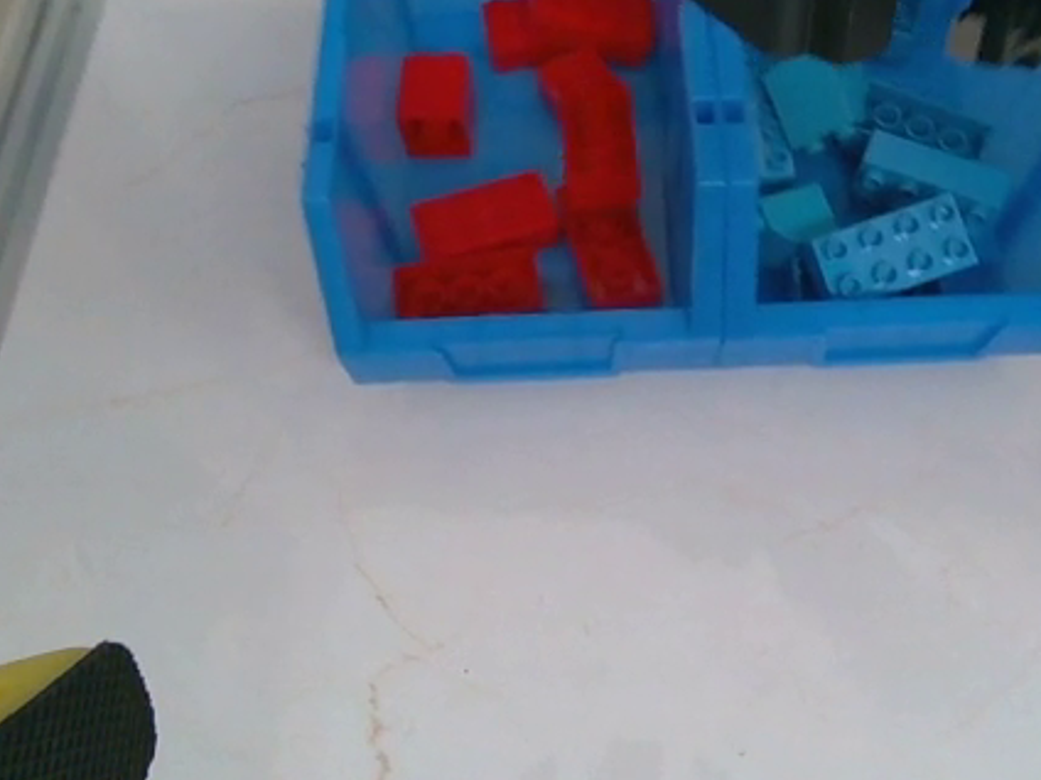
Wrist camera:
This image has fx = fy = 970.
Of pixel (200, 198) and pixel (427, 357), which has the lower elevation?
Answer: Pixel (200, 198) is lower.
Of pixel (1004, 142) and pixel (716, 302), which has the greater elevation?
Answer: Pixel (716, 302) is higher.
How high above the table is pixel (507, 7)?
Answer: Its height is 26 mm.
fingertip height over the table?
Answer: The tips are 300 mm up.
